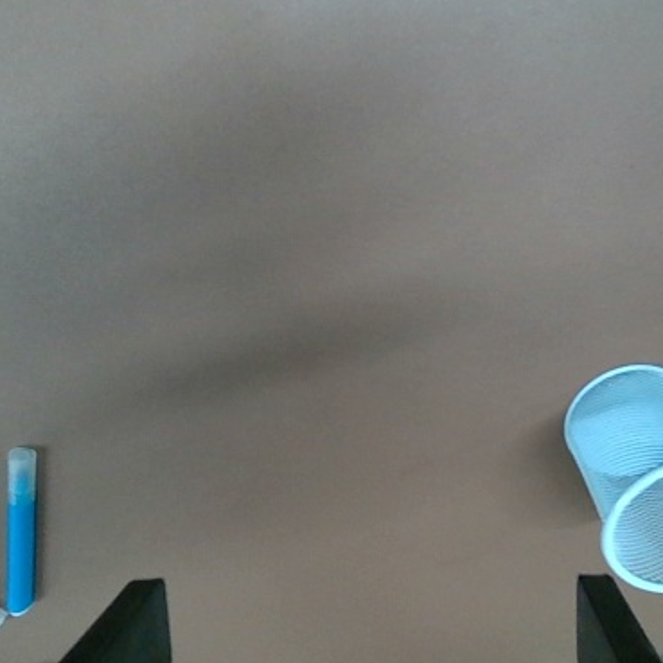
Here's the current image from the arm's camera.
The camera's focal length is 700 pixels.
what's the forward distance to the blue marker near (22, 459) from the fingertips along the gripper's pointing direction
255 millimeters along the approach axis.

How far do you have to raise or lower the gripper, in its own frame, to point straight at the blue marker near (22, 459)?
Move 44 millimeters down.

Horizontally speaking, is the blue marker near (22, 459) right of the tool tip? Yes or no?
No.

